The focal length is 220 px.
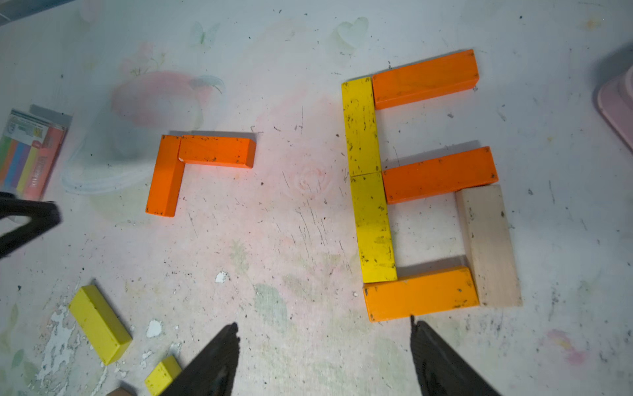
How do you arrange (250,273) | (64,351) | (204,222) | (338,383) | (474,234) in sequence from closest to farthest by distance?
(474,234) < (338,383) < (250,273) < (204,222) < (64,351)

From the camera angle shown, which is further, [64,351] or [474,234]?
[64,351]

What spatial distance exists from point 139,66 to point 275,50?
0.21 meters

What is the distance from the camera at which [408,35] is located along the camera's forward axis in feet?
0.76

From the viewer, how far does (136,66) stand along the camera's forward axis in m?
0.32

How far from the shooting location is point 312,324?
0.706 feet

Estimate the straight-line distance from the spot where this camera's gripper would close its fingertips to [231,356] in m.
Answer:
0.04

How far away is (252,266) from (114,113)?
29.9cm

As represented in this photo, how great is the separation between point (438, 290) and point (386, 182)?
0.09m

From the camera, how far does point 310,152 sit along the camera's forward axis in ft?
0.78

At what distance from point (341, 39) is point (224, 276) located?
277mm

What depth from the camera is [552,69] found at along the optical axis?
19.6cm

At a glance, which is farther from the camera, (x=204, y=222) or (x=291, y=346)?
(x=204, y=222)

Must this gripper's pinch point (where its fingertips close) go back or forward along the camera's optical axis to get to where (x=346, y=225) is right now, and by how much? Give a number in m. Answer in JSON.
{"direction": "forward", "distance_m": 0.125}

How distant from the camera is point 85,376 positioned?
0.891 ft

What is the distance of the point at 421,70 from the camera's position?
0.687 feet

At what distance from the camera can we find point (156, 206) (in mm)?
259

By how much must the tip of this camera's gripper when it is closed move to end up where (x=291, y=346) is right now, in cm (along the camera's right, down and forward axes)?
(-2.7, 7.8, 12.2)

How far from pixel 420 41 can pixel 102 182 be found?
42.9cm

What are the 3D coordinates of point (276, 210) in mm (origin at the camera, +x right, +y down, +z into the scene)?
(-45, 6, 239)

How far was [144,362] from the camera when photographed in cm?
25.4

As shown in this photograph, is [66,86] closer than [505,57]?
No

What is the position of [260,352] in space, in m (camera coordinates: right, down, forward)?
(-0.058, 0.138, 0.223)

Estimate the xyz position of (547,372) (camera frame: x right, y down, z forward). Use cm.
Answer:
(17.5, 11.9, 17.0)

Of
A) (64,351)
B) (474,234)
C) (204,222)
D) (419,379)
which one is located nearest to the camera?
(419,379)

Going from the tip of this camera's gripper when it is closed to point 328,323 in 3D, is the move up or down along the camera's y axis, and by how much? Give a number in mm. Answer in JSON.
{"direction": "down", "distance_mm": 55}

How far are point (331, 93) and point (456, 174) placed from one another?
14.6 cm
